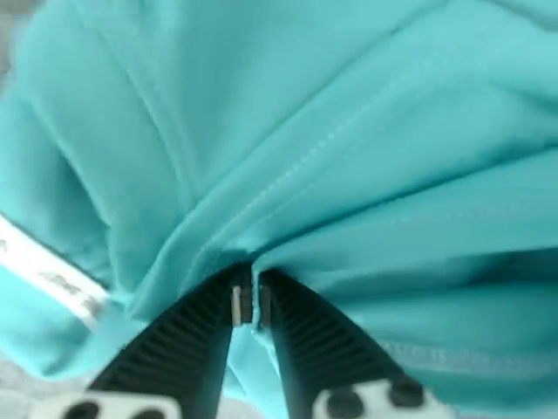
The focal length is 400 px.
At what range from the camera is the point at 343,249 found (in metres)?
0.125

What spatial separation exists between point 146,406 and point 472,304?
11.0 centimetres

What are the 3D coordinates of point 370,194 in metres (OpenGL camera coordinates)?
(0.031, 0.004, -0.124)

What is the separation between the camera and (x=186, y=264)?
0.131 meters

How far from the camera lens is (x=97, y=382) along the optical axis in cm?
8.2

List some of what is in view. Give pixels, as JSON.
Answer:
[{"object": "teal shirt", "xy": [366, 131]}]

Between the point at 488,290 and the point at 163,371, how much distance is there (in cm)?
10.9

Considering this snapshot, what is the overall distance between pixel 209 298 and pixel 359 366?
43 mm

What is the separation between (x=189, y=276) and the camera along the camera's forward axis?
0.133 metres

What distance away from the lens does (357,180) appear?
121mm

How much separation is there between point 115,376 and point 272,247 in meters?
0.061

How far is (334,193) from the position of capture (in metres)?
0.123

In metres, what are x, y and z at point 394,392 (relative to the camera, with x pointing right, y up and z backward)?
(0.024, -0.035, -0.076)

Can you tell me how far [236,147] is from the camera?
0.119 m

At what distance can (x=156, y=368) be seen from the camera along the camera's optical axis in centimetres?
8.6
